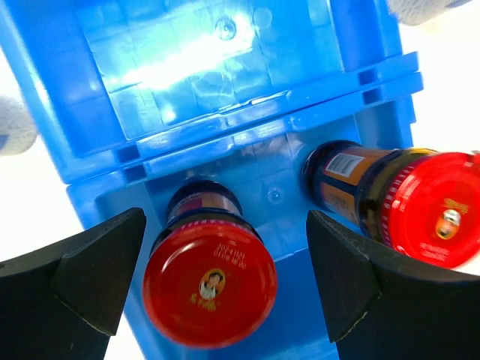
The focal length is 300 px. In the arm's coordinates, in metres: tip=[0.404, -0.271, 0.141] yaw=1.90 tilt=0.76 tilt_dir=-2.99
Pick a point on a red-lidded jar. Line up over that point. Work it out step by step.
Red-lidded jar: pixel (211, 277)
Where the gripper would land: (223, 215)
Gap right in the picture ≈ -0.008 m
Gap up in the picture ≈ -0.024 m
Picture right, in the arm's axes = (cos(yaw), sin(yaw)) = (cos(1.90), sin(1.90)) = (-0.323, 0.946)
Picture up, in the arm's axes = (-sin(yaw), cos(yaw)) = (-0.946, -0.323)
Move = gap right · picture right + gap up · picture up = -0.008 · (-0.323, 0.946) + (-0.024) · (-0.946, -0.323) = (0.025, 0.000) m
New position = tip + move = (0.404, -0.271) + (0.025, 0.000) = (0.429, -0.271) m
Length of the move = √(0.025² + 0.000²) = 0.025 m
Lined up already (within 0.02 m)? 0.025 ≥ 0.02, so no
